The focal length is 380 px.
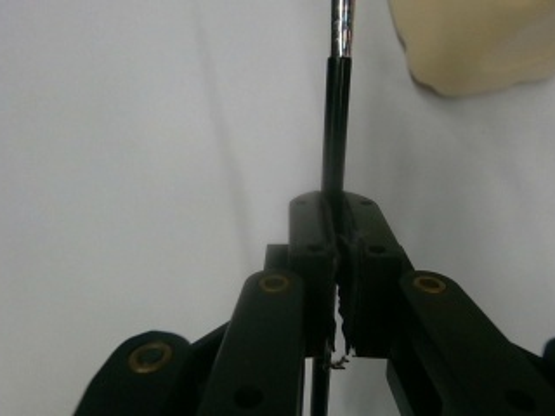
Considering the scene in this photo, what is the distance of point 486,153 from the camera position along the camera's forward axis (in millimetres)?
176

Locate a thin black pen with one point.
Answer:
(337, 122)

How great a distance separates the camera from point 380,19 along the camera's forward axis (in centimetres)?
18.6

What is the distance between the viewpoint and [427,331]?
0.190ft

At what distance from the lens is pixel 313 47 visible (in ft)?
0.604

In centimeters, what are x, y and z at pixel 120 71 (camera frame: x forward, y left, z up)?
(18.2, 7.5, 6.5)

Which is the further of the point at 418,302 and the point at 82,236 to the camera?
the point at 82,236

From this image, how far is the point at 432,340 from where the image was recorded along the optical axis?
56 millimetres

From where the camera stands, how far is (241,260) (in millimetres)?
170

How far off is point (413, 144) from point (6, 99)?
0.634 feet

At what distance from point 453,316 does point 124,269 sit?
146 millimetres

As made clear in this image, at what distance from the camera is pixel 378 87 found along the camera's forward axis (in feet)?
0.594

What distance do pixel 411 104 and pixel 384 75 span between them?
0.065ft

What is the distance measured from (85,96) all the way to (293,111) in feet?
0.323

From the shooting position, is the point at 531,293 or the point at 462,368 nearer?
the point at 462,368

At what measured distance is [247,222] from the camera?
0.565ft

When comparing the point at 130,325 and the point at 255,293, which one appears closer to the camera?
the point at 255,293

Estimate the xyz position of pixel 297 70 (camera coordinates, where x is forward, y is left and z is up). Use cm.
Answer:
(18.2, -1.0, 6.7)
